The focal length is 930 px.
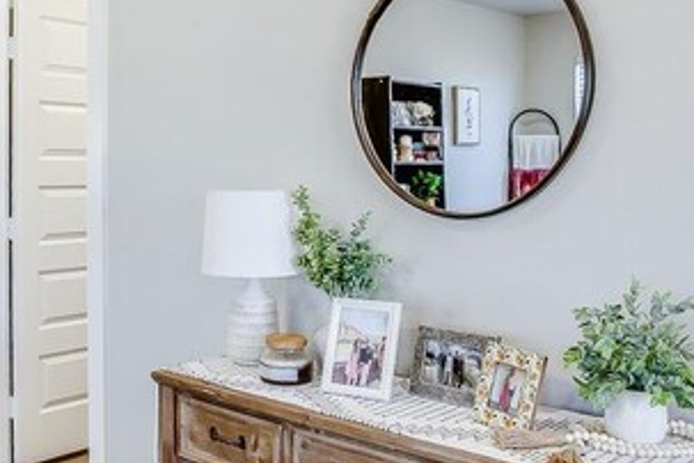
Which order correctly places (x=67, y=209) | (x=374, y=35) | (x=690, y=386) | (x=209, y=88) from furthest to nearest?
(x=67, y=209), (x=209, y=88), (x=374, y=35), (x=690, y=386)

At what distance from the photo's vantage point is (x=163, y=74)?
2978mm

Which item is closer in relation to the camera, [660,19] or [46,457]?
[660,19]

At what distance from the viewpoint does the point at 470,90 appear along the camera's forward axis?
6.94 feet

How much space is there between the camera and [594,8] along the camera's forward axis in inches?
75.9

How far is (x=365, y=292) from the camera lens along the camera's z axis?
2.35 meters

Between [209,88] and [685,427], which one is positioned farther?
[209,88]

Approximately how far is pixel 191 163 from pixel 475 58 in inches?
44.0

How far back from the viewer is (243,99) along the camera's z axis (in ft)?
8.90

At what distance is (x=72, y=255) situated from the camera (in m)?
4.15

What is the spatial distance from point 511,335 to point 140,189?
1504 millimetres

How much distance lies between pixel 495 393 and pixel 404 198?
57cm

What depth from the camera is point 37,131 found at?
401 centimetres

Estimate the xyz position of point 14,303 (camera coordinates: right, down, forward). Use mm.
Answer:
(-1404, 308, 3950)

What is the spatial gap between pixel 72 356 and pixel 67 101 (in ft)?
3.71

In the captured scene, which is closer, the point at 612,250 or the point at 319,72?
the point at 612,250

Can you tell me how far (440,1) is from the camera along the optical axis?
2.18m

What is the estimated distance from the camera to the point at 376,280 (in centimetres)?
236

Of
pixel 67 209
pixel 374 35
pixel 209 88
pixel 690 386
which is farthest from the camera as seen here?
pixel 67 209

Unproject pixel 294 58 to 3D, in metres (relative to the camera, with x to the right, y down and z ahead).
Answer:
(-0.14, -0.47, 2.56)

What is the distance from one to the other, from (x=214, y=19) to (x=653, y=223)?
1519 millimetres

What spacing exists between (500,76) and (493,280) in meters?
0.46

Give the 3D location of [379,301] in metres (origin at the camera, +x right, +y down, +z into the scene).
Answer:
(0.08, 0.17, 2.25)
